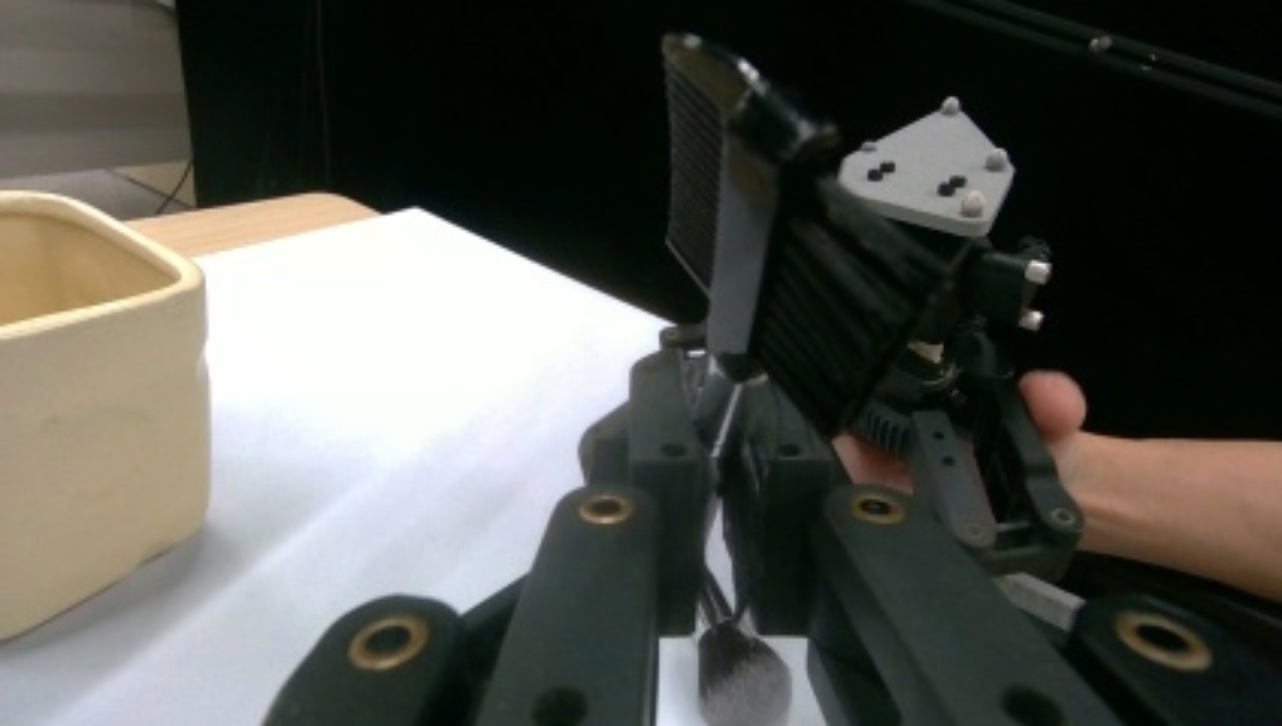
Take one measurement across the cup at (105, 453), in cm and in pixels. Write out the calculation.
Real size ≈ 12.2 cm
Edges: (105, 216), (105, 588)
Size in the image = 588 − 216 = 372 px
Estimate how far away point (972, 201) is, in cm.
17.3
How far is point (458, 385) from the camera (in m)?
0.38
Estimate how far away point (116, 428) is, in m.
0.19
